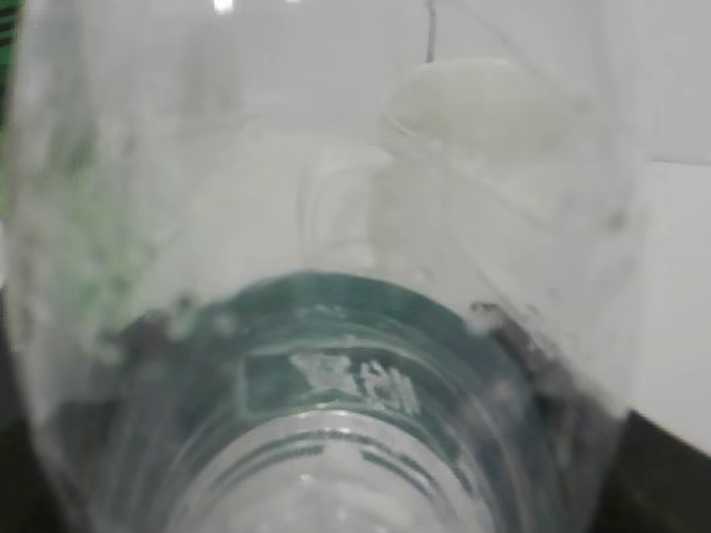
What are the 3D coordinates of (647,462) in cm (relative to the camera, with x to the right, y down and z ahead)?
(3.1, 2.1, 7.4)

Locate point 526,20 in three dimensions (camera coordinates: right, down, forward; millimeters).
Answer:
(86, -124, 329)

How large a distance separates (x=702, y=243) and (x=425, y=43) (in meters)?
0.16

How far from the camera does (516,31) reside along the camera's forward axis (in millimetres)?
332

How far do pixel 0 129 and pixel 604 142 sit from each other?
277mm

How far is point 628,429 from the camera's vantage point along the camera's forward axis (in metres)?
0.08

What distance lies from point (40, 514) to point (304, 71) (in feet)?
0.99

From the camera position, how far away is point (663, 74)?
1.052 feet

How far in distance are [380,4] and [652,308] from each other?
0.20 metres

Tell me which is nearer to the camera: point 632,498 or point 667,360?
point 632,498

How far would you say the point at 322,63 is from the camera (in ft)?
1.11

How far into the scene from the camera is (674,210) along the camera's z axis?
30.0cm

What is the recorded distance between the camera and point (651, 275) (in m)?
0.27

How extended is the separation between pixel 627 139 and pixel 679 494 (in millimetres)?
308

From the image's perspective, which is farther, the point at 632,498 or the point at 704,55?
the point at 704,55

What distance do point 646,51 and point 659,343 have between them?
0.15 metres

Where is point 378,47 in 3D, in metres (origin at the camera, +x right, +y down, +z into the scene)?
(0.012, -0.115, 0.338)

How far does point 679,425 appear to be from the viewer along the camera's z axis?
0.22m

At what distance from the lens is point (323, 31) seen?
33.4 centimetres

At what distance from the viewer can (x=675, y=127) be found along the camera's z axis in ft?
1.10

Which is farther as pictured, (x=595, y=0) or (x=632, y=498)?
(x=595, y=0)
